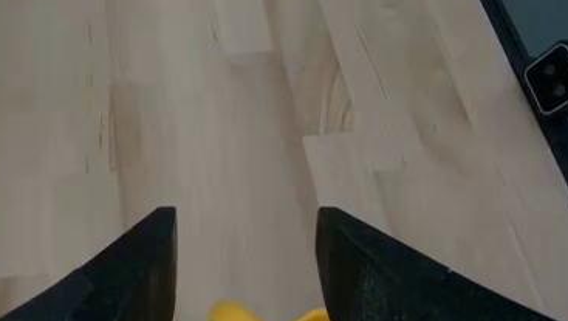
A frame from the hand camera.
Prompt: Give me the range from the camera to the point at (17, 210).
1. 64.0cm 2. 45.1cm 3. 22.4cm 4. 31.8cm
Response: 4

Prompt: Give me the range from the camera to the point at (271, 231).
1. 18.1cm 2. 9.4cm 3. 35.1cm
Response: 3

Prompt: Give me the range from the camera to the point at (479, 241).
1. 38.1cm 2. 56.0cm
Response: 1

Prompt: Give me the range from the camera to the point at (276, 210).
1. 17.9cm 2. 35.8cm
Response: 2

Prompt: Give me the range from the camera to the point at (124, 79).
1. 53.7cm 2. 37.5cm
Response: 2

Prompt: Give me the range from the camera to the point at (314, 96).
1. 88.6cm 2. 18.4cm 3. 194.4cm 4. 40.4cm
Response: 4

